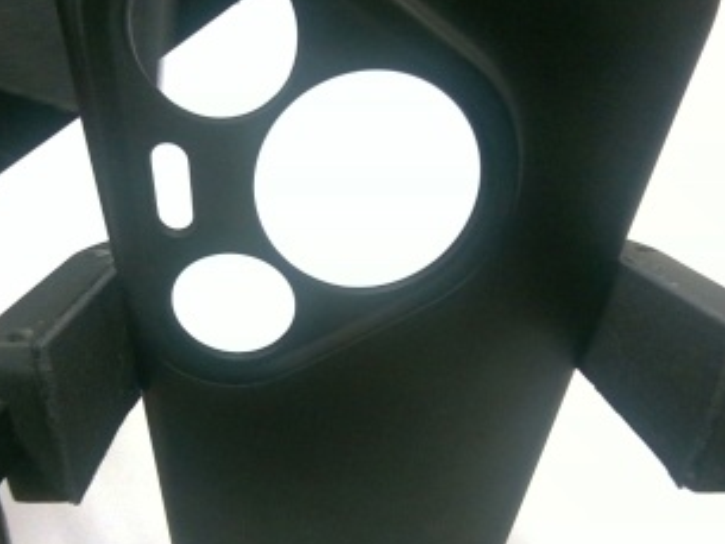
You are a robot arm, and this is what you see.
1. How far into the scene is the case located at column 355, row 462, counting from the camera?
~92 mm
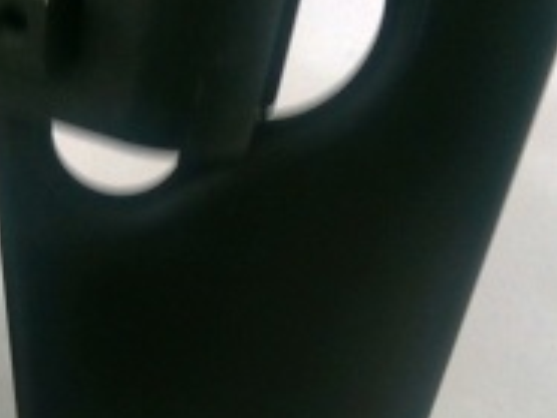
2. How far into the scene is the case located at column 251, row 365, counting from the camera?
~117 mm
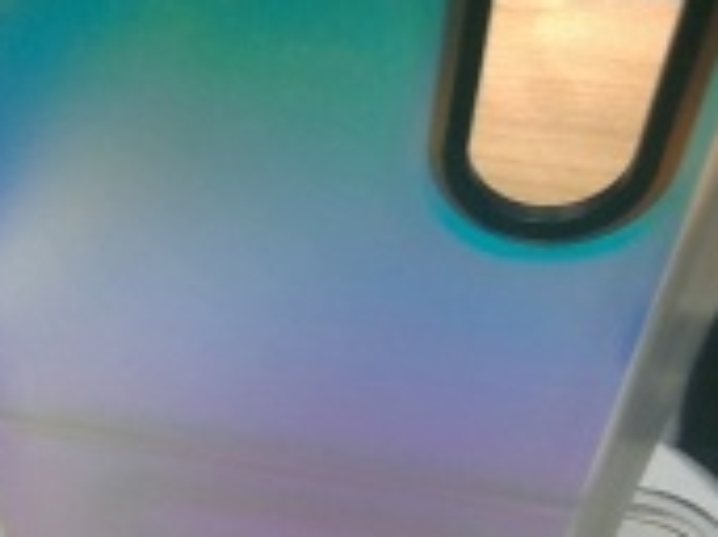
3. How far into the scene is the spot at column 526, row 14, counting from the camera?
~273 mm
